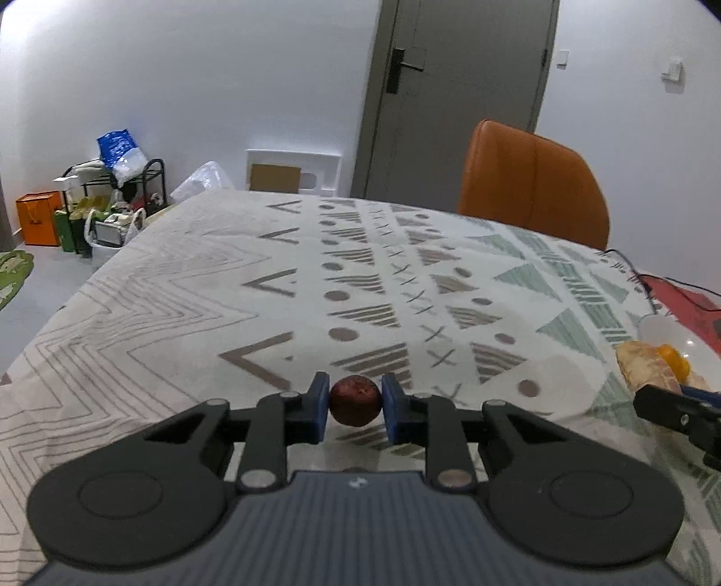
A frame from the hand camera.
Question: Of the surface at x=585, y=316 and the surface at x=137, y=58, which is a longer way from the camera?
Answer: The surface at x=137, y=58.

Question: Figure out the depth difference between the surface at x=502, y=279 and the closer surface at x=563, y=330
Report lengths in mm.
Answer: 55 millimeters.

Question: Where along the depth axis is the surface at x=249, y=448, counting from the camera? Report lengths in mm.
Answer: 69 millimeters.

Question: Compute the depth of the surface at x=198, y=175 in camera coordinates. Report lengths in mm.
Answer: 1310 millimeters.

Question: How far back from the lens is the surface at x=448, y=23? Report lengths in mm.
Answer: 1112 millimeters.

